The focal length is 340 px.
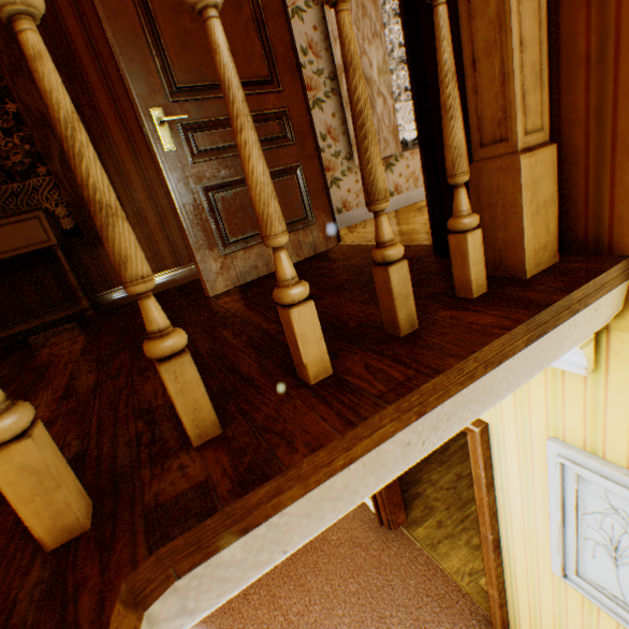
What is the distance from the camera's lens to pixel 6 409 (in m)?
0.58

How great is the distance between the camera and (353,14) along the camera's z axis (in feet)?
11.9

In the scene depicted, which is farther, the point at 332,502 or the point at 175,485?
the point at 332,502

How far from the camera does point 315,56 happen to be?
361 cm

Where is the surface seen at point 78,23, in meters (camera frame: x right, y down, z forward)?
(-1.84, -2.27, 2.65)

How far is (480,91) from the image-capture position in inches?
46.7

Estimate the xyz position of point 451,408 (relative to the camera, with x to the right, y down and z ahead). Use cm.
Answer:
(36, 25, 91)

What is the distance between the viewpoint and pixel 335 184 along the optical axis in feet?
13.1

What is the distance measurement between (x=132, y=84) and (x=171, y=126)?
28 centimetres

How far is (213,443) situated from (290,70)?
2.77 m

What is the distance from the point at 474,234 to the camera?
1.19 meters

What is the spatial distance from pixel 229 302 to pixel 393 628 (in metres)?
3.53

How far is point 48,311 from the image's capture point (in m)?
2.69

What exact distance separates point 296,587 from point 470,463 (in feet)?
9.29

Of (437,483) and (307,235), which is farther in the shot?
(437,483)

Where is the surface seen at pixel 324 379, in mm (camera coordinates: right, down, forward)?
(27, 186, 975)

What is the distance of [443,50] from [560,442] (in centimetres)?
178

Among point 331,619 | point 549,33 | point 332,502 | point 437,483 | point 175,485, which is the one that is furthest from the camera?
point 437,483

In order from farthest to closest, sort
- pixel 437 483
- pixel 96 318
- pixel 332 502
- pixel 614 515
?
pixel 437 483
pixel 96 318
pixel 614 515
pixel 332 502

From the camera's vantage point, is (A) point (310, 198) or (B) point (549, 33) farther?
(A) point (310, 198)

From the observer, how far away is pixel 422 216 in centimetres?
334

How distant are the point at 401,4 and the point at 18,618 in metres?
2.25

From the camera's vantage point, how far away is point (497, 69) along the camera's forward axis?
3.67 ft
